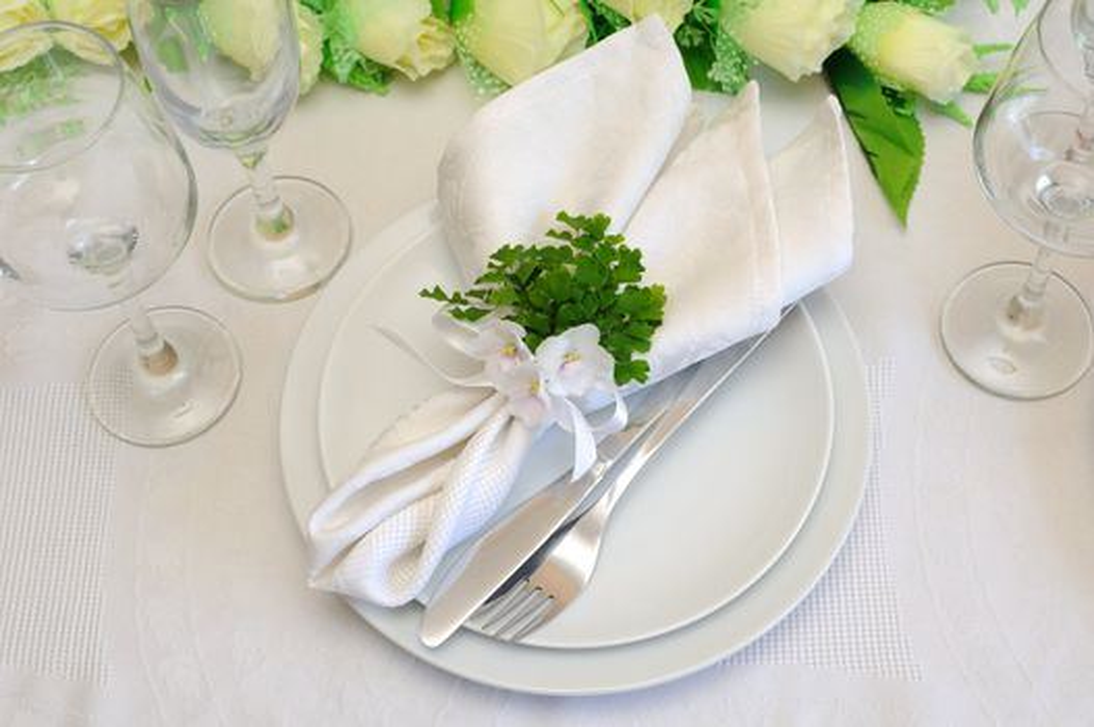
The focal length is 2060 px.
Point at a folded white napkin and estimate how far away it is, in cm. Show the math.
Position in the image: (659, 208)
Opposite edges: (314, 582), (754, 88)
Size in the image = √((754 − 314)² + (582 − 88)²) = 662 px
Actual size ≈ 30.7 cm
Distance from the camera = focal length × actual size / size in the image = 2060 × 30.7 / 662 = 95.5 cm
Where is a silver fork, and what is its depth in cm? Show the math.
Position in the image: (586, 530)
Opposite edges: (499, 638), (785, 310)
Size in the image = √((785 − 499)² + (638 − 310)²) = 435 px
Actual size ≈ 19.1 cm
Distance from the camera = focal length × actual size / size in the image = 2060 × 19.1 / 435 = 90.5 cm
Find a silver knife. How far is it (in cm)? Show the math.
Position in the image: (569, 497)
Opposite edges: (420, 630), (785, 314)
Size in the image = √((785 − 420)² + (630 − 314)²) = 483 px
Actual size ≈ 21.2 cm
Distance from the camera = focal length × actual size / size in the image = 2060 × 21.2 / 483 = 90.4 cm
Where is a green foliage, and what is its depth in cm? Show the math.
Position in the image: (569, 291)
Opposite edges: (424, 289), (663, 308)
Size in the image = √((663 − 424)² + (308 − 289)²) = 240 px
Actual size ≈ 10.6 cm
Distance from the camera = focal length × actual size / size in the image = 2060 × 10.6 / 240 = 91.0 cm
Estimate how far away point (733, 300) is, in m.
0.924
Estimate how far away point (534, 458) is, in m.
0.940
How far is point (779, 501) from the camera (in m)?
0.922
